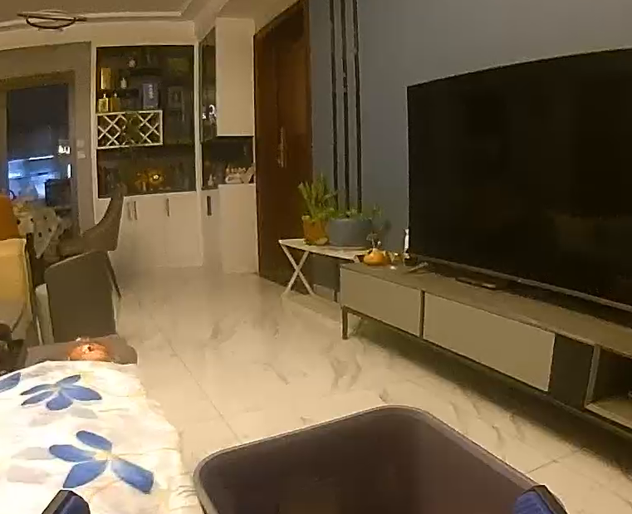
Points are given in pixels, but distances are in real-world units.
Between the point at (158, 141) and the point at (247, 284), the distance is 1.9 metres.
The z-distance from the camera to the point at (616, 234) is 1.4 metres.
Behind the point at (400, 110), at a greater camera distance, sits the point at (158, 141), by 2.3 metres.
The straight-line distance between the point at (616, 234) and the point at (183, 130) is 4.4 metres.
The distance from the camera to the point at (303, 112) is 3.8 metres.
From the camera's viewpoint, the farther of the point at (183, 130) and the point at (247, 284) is the point at (183, 130).
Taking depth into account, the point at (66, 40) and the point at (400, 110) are 3.6 metres apart.
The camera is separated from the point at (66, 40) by 4.3 metres.
